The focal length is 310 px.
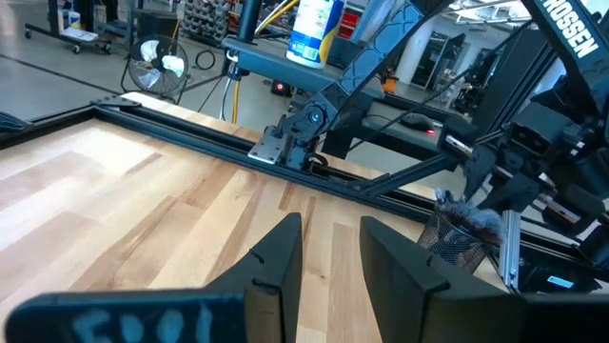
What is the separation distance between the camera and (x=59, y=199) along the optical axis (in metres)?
0.346

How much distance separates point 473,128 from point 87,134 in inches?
22.39

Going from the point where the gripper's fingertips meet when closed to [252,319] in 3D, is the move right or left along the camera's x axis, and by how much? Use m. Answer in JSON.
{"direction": "left", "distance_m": 0.017}

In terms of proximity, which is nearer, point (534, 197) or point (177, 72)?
point (534, 197)

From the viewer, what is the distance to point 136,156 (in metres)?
0.468

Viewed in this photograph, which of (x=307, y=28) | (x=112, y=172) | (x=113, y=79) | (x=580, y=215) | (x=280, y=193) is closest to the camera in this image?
(x=580, y=215)

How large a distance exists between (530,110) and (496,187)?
9.3cm

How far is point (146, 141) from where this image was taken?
0.517 m

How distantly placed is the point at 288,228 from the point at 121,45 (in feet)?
15.326

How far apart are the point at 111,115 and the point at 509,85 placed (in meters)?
3.706

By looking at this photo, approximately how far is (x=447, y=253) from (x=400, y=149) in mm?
488

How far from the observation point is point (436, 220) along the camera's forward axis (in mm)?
393

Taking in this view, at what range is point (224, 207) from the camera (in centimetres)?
42.6

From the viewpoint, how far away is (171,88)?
2.898 meters

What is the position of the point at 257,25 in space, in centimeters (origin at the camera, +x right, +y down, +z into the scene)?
(-14.2, -42.4, 87.2)

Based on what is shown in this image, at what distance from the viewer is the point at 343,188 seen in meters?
0.545

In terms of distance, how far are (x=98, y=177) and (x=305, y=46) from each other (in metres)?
0.569

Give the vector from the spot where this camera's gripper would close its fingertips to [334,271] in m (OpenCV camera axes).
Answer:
(0.023, 0.100, 0.270)

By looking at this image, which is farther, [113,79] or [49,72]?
[113,79]

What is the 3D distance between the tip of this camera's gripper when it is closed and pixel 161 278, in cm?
25.6

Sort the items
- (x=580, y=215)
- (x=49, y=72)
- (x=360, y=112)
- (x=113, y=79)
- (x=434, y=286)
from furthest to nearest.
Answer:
(x=113, y=79), (x=49, y=72), (x=360, y=112), (x=580, y=215), (x=434, y=286)

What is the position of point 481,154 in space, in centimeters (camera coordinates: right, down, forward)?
(21.1, -2.3, 36.9)

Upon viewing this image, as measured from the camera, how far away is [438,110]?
1.086 meters

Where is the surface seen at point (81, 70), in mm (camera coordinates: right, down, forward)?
(-2176, -994, 2934)

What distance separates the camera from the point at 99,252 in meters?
0.303

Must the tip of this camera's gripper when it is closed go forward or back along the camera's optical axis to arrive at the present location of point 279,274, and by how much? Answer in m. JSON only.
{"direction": "back", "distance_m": 0.045}

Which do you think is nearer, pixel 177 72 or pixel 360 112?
pixel 360 112
